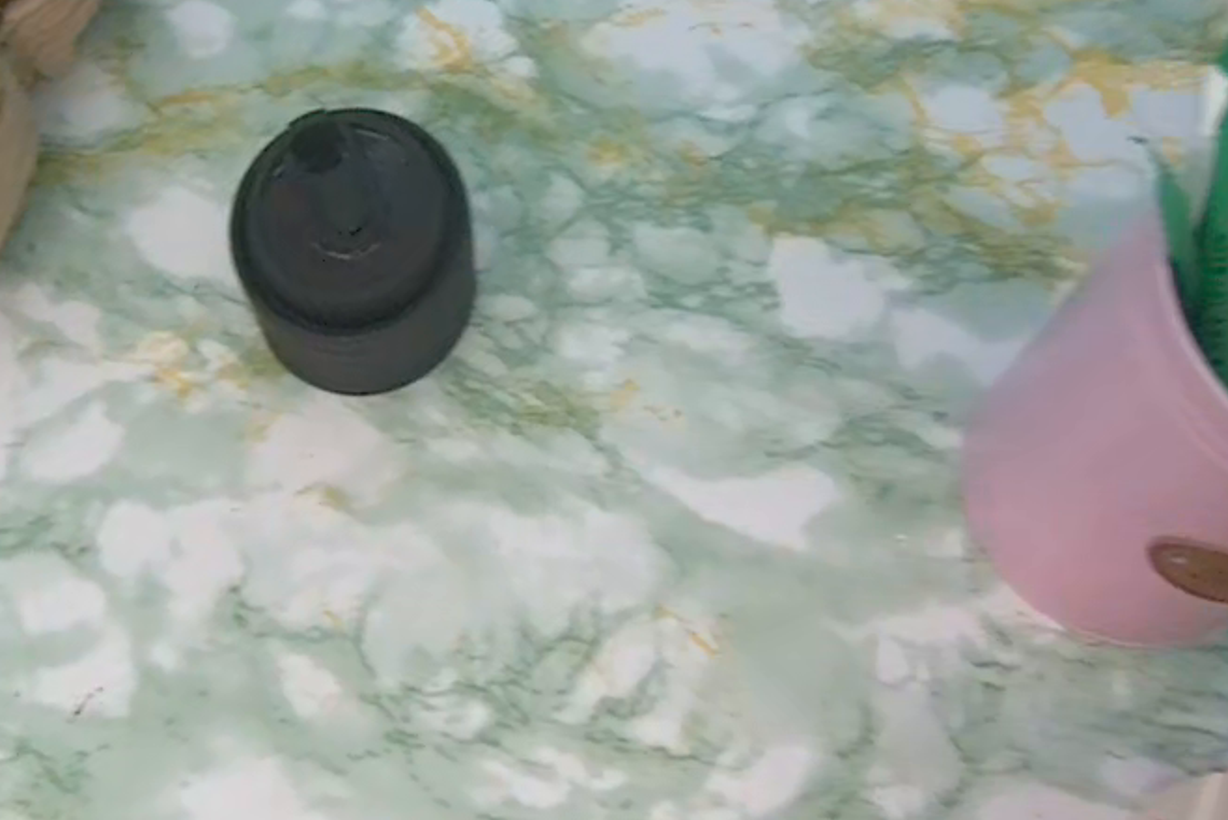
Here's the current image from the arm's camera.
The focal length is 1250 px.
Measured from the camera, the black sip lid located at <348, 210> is 17.5 inches away.
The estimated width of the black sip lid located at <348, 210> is 3.3 inches.
